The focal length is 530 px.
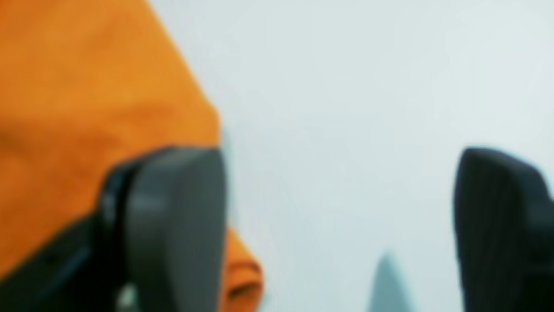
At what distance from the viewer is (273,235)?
0.19 meters

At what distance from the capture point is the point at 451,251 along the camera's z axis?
0.16m

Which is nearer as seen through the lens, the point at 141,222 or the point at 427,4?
the point at 141,222

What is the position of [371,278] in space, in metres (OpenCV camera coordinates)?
(0.031, 0.040, 0.168)

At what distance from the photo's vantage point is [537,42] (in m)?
0.17

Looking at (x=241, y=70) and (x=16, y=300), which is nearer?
(x=16, y=300)

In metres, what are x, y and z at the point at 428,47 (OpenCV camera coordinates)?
(0.056, -0.039, 0.191)

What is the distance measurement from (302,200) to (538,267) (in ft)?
0.40

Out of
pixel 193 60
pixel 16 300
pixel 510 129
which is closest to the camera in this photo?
pixel 16 300

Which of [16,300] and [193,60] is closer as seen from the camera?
[16,300]

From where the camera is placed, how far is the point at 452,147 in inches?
6.80

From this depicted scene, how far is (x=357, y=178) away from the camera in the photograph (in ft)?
0.60

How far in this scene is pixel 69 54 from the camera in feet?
0.72

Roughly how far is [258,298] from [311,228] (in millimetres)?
30

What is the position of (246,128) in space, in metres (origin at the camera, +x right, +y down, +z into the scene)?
(-0.011, -0.010, 0.212)

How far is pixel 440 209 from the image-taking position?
0.17 m

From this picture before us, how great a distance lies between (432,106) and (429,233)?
1.80 inches

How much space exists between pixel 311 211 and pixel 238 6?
0.333 feet

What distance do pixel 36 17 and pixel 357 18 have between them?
130 millimetres

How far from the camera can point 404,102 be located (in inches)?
7.36

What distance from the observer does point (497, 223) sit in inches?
3.25

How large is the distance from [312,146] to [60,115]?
0.09m

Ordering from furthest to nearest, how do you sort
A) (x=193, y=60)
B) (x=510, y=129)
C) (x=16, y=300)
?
(x=193, y=60) → (x=510, y=129) → (x=16, y=300)
